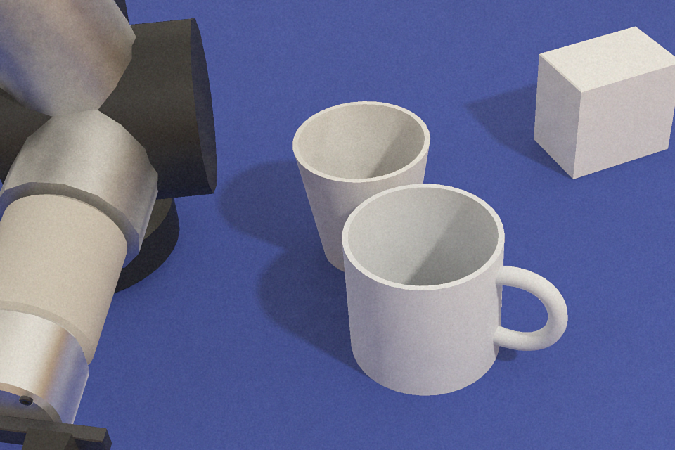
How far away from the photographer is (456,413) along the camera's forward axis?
54.9 centimetres

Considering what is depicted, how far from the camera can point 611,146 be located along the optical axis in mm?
684

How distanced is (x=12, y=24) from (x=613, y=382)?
348 millimetres

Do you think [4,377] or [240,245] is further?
[240,245]

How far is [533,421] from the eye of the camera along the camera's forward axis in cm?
54.2

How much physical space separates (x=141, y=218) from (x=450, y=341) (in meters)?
0.172

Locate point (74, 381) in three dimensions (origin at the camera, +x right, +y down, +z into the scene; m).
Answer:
(-0.103, 0.061, 0.412)

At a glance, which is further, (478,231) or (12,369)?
(478,231)

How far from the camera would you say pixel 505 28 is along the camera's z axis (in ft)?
2.763

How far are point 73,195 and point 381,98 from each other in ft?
1.231

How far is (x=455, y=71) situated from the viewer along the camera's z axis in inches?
31.47

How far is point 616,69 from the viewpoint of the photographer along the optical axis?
0.661 m

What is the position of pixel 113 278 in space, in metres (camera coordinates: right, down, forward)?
(-0.094, 0.023, 0.444)

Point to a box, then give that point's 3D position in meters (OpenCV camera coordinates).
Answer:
(605, 101), at (0.167, -0.077, 0.658)

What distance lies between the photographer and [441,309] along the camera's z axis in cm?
51.9

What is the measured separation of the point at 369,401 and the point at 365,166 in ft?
0.524

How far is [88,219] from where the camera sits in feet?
1.435
